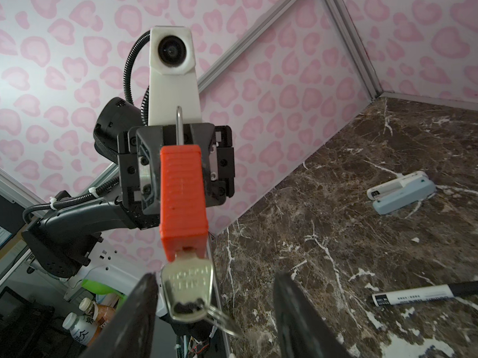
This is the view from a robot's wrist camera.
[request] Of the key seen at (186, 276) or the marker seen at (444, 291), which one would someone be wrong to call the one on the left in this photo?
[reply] The marker.
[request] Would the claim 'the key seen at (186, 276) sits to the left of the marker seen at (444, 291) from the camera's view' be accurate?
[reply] Yes.
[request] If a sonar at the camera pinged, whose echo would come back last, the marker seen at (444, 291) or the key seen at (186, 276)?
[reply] The marker.
